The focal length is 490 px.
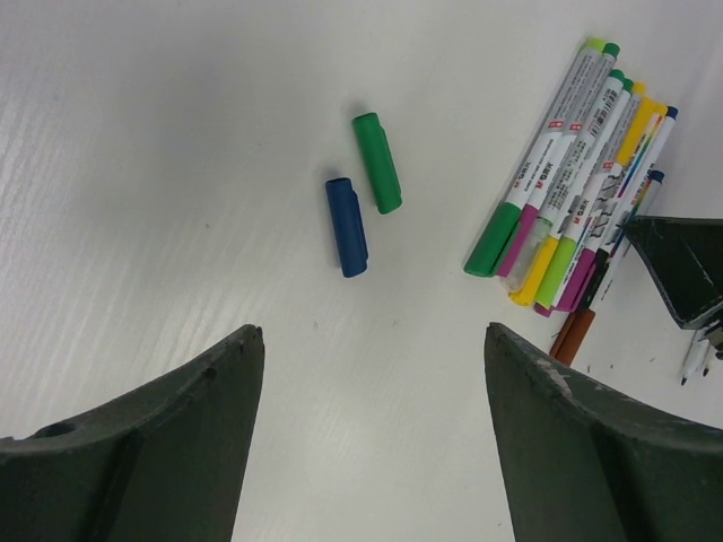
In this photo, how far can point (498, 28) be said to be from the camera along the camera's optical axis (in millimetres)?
229

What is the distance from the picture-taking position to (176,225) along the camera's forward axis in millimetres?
185

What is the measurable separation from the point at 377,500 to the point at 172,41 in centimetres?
24.0

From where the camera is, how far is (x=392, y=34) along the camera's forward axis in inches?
8.10

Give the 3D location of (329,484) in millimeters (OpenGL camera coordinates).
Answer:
(-16, -110, -250)

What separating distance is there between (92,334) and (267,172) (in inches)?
3.49

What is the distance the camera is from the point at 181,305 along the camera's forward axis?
0.193m

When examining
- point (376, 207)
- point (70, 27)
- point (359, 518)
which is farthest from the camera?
point (359, 518)

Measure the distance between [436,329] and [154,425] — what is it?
19.3 cm

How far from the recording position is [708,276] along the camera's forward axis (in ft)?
0.822

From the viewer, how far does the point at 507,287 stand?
10.54 inches

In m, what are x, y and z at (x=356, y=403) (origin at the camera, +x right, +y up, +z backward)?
(-0.002, -0.067, -0.245)

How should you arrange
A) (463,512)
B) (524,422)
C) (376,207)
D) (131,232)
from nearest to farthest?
1. (524,422)
2. (131,232)
3. (376,207)
4. (463,512)

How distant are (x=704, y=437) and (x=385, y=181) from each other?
163mm

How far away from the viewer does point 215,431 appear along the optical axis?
0.341 feet

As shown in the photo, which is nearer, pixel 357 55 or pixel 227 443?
pixel 227 443

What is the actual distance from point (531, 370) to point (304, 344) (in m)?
0.136

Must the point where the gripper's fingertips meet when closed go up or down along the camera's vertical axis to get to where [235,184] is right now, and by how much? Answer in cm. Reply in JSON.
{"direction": "up", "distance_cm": 5.3}

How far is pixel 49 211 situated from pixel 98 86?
0.045 meters

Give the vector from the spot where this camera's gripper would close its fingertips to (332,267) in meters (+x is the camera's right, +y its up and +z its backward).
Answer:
(-0.016, 0.021, -0.071)

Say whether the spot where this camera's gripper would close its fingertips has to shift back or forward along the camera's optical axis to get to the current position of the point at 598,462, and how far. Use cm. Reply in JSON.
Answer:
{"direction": "back", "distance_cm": 7.8}

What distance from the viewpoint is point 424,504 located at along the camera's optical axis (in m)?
0.286

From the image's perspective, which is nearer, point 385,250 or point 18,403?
point 18,403

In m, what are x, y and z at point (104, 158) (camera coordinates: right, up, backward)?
(-0.087, 0.038, -0.169)

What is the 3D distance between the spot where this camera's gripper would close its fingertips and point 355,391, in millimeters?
102

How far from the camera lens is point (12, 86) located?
0.153 meters

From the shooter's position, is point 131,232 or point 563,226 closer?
point 131,232
